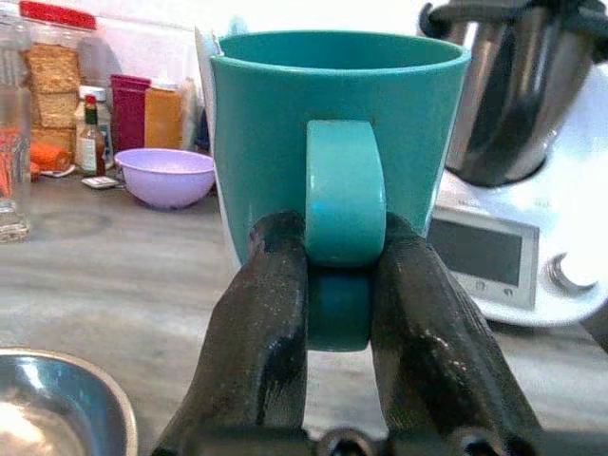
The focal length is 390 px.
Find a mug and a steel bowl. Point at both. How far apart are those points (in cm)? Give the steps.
Mug: at (332, 123), depth ~ 8.6 cm
Steel bowl: at (64, 408), depth ~ 19.4 cm
Difference across the image ~ 17.1 cm
Depth difference = 19.4 - 8.6 = 10.8 cm
Straight-line distance = sqrt(difference across the image**2 + depth difference**2) = sqrt(17.1**2 + 10.8**2) = 20.2 cm
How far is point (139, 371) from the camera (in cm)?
25.1
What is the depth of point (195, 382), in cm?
5.8
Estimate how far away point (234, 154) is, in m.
0.106
